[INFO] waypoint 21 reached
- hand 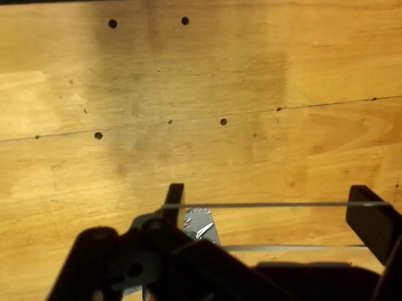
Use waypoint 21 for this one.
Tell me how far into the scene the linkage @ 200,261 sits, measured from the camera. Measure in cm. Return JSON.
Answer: {"value_cm": 8.6}
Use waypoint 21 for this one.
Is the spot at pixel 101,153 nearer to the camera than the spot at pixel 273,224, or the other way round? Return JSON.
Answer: {"value": "spot at pixel 101,153"}
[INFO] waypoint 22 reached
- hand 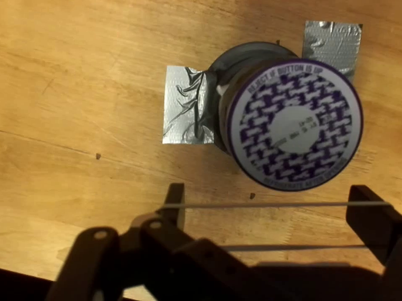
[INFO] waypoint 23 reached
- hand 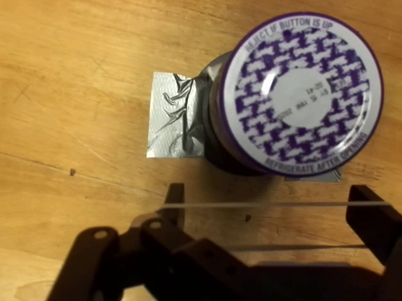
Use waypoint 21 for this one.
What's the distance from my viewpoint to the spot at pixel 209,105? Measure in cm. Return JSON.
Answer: {"value_cm": 39.0}
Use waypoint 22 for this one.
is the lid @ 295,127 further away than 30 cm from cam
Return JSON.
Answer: {"value": false}
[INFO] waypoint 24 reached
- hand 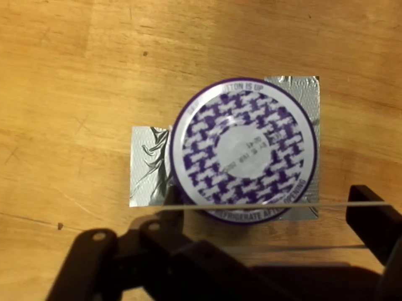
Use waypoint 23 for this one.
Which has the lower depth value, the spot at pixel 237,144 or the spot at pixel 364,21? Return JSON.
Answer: {"value": "spot at pixel 237,144"}
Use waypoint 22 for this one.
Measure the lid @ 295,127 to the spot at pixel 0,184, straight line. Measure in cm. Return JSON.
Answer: {"value_cm": 28.4}
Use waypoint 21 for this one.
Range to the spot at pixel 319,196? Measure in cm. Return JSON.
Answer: {"value_cm": 47.6}
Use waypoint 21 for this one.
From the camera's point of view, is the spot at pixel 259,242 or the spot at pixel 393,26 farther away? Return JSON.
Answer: {"value": "spot at pixel 259,242"}
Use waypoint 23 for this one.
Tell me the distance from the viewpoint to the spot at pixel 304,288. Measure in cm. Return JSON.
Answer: {"value_cm": 8.4}
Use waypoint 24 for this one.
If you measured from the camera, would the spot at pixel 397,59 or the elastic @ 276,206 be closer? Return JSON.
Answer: {"value": "elastic @ 276,206"}
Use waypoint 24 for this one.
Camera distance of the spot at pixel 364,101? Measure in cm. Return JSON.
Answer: {"value_cm": 26.2}
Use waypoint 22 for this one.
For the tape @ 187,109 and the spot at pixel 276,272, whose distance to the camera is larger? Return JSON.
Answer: {"value": "tape @ 187,109"}
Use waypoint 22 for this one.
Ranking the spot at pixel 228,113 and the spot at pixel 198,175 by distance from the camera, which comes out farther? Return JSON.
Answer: {"value": "spot at pixel 198,175"}
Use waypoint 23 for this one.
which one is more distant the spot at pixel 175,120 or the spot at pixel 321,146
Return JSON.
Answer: {"value": "spot at pixel 175,120"}
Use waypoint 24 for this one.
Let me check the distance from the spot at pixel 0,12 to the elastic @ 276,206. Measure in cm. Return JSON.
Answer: {"value_cm": 28.9}
